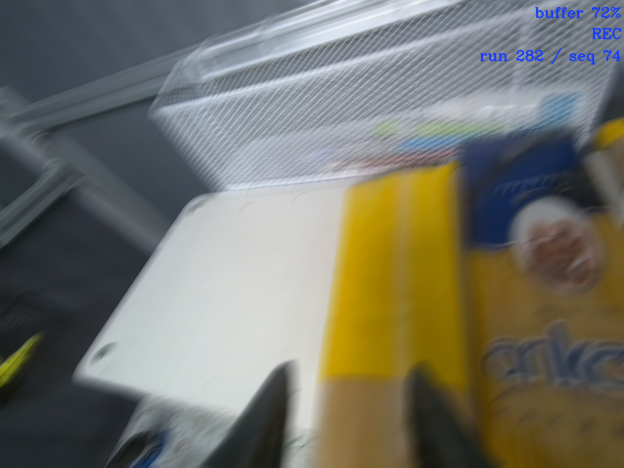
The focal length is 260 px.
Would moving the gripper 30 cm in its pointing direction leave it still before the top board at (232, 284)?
no
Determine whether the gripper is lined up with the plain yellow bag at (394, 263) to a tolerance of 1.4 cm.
no
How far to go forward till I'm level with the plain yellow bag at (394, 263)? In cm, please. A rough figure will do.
approximately 8 cm
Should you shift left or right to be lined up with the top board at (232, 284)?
left
